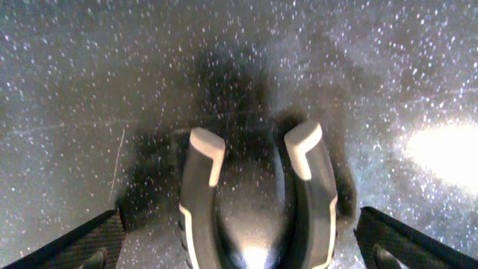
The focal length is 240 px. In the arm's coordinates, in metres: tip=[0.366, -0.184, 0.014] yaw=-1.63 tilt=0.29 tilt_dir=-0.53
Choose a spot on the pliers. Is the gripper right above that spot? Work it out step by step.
Pliers: at (199, 184)
Spot straight below the gripper: (234, 224)
Error right in the image ≈ -0.012 m
Error up in the image ≈ 0.023 m
Image right, in the arm's axes = (cos(yaw), sin(yaw)) = (cos(-1.63), sin(-1.63)) = (-0.059, -0.998)
Image up, in the arm's axes = (-sin(yaw), cos(yaw)) = (0.998, -0.059)
Move = error right × image right + error up × image up = -0.012 × (-0.059, -0.998) + 0.023 × (0.998, -0.059) = (0.024, 0.011) m
Target = tip + move = (0.366, -0.184) + (0.024, 0.011) = (0.390, -0.173) m
Distance to move = √(0.024² + 0.011²) = 0.026 m
Lined up (within 0.02 m)? 0.026 ≥ 0.02, so no
